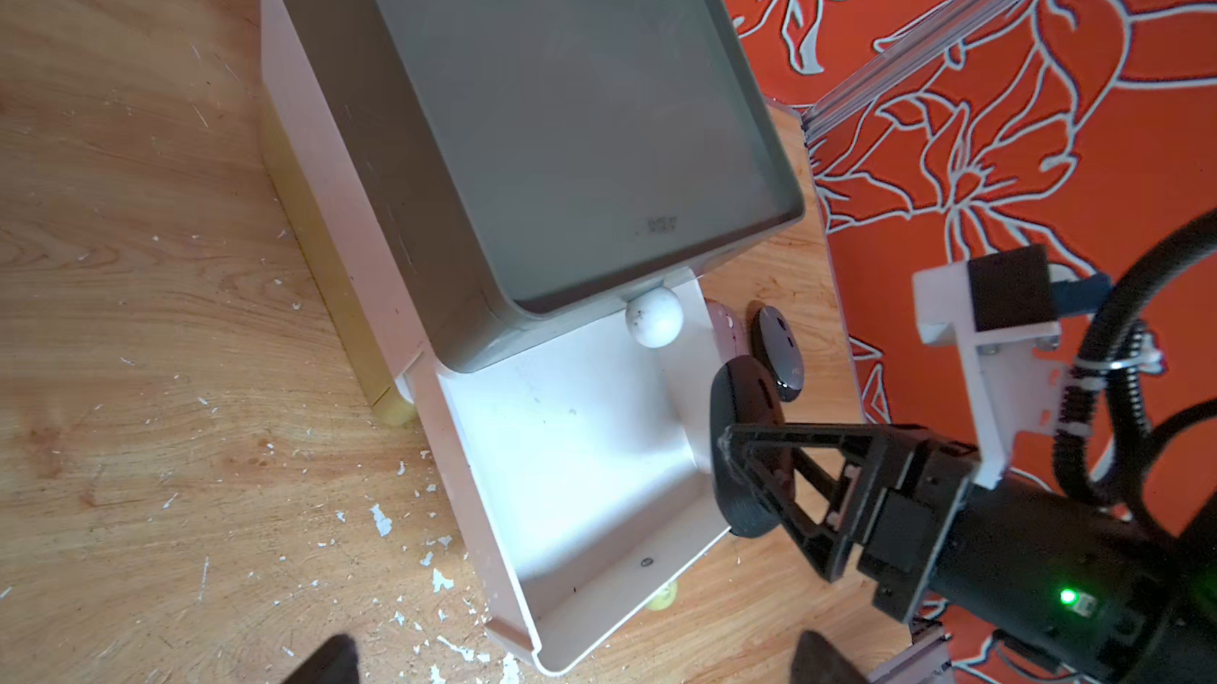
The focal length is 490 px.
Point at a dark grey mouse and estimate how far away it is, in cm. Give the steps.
Position in the image: (770, 333)
Edge pixels: (756, 314), (800, 390)
Apparent span = √((800 - 756)² + (390 - 314)²) = 88 px
Real span ≈ 9.5 cm
Distance from the camera = focal length · real span / apparent span = 490 · 9.5 / 88 = 52.9 cm
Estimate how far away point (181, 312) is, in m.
0.284
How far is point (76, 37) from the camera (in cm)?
28.3
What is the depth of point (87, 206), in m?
0.271
